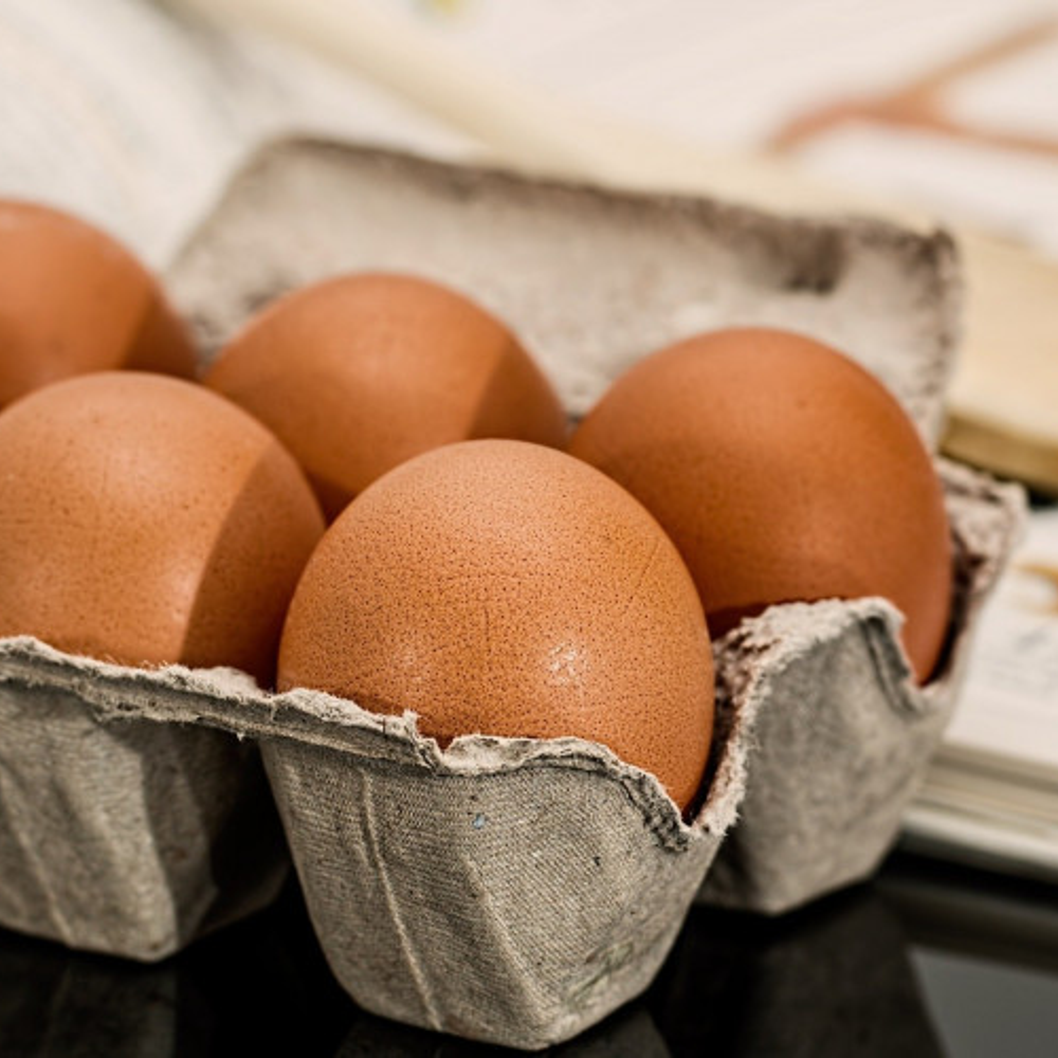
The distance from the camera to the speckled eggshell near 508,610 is 33.7 centimetres.
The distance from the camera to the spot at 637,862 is 34.7 centimetres.
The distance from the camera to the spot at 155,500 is 35.5 centimetres.
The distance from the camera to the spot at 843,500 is 36.7 centimetres.
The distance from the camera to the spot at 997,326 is 53.9 centimetres.
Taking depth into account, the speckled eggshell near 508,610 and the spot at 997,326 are 21.8 centimetres apart.
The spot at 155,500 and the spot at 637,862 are 7.0 centimetres apart.
